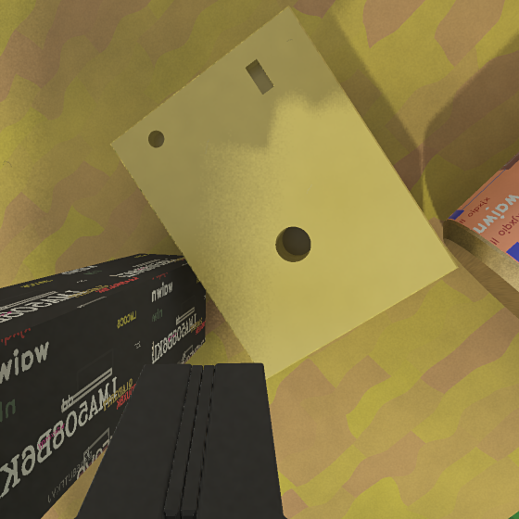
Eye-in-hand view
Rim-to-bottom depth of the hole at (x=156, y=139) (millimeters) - 5 mm
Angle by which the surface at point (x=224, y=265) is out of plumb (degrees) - 90°
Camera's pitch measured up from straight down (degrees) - 11°
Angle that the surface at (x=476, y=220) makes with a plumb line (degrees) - 24°
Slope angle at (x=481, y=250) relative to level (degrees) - 63°
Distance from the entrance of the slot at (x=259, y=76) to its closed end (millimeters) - 4 mm
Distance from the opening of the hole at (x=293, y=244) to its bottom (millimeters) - 20 mm
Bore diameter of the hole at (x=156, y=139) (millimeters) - 5 mm
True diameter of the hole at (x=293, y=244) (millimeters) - 11 mm
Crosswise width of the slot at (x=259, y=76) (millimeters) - 4 mm
